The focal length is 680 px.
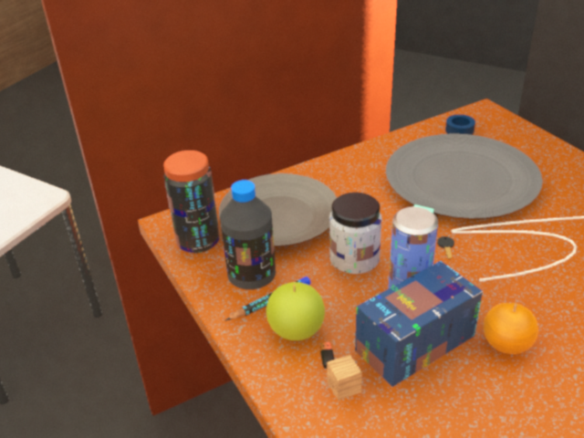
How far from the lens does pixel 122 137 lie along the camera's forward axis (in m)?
1.317

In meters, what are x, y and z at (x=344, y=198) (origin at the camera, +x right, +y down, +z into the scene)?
(0.071, -0.028, 0.916)

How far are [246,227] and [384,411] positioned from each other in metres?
0.278

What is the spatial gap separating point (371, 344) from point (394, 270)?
0.354 ft

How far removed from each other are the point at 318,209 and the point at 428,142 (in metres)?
0.261

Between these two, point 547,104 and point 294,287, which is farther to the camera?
point 547,104

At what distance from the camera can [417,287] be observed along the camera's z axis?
0.802 m

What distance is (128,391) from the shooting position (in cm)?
186.6

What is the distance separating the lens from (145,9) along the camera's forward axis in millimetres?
1206

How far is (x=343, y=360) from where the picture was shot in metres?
0.771

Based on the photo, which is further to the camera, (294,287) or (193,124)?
(193,124)

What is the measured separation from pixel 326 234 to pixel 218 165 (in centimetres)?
52.7

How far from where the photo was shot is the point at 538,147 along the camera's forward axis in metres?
1.176

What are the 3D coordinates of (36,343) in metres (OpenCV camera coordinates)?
(-0.774, 0.379, 2.017)

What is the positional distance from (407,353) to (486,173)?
453 mm

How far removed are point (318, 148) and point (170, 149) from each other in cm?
37.7

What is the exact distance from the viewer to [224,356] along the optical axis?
2.736ft

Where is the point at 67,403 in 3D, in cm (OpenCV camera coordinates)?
(-62.0, 51.0, 183.7)

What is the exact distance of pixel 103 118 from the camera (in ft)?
4.182

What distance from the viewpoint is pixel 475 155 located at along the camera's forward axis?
1.154 metres
